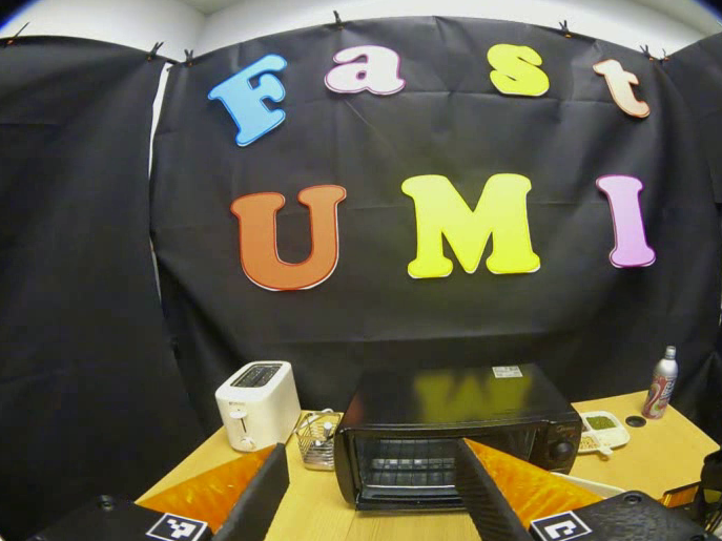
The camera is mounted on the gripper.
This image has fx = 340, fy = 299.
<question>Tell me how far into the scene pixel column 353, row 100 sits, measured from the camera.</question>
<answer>I'd estimate 78.7cm.</answer>
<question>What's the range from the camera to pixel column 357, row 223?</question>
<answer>78.2cm, roughly.</answer>
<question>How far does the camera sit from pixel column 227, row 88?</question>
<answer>The camera is 80.1cm from pixel column 227, row 88.</answer>
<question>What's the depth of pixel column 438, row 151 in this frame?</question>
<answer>Estimated at 77.3cm.</answer>
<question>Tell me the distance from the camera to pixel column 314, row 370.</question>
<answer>It's about 77.9cm away.</answer>
